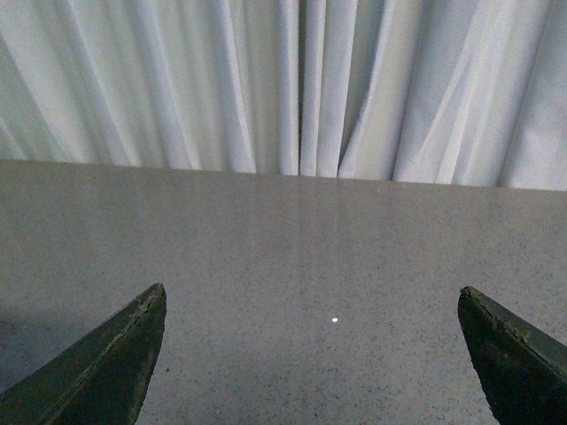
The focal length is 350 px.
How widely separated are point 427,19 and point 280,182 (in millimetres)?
350

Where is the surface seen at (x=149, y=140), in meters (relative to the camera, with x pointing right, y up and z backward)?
(-0.278, 0.158, -0.727)

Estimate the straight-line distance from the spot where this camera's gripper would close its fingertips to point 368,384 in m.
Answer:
0.268

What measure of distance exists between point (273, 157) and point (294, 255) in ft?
0.905

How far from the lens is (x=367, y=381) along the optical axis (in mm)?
325

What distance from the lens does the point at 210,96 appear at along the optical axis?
65.0 centimetres

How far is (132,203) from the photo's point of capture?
24.60 inches

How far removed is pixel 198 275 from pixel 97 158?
494mm

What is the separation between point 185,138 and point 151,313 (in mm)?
658

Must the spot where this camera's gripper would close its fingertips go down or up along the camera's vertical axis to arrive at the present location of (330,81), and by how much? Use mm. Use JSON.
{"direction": "up", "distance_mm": 238}

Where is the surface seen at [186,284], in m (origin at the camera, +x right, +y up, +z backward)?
(-0.123, -0.086, -0.445)

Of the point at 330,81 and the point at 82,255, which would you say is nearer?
the point at 82,255

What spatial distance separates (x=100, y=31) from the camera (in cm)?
61.4

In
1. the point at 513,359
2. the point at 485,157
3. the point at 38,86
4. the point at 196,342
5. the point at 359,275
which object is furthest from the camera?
the point at 38,86

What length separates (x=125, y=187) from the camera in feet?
2.218

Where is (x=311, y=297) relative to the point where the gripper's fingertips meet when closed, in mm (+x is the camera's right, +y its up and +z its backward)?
(25, -74, -317)

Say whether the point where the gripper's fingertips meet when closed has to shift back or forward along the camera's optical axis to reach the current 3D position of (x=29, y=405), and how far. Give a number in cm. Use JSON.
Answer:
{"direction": "back", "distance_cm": 4.2}

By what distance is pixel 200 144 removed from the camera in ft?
2.347

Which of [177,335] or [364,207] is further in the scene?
[364,207]

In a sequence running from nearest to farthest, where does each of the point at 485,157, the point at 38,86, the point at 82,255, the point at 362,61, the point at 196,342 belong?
the point at 196,342 → the point at 82,255 → the point at 362,61 → the point at 485,157 → the point at 38,86

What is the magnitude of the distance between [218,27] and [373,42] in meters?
0.243

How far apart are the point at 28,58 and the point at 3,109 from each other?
6.07 inches

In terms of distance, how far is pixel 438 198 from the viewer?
59.8 cm

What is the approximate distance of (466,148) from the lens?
1.962 ft

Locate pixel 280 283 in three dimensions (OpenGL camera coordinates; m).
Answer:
(-0.004, -0.084, -0.441)

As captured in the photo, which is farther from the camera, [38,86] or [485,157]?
[38,86]

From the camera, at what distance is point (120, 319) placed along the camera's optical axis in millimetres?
80
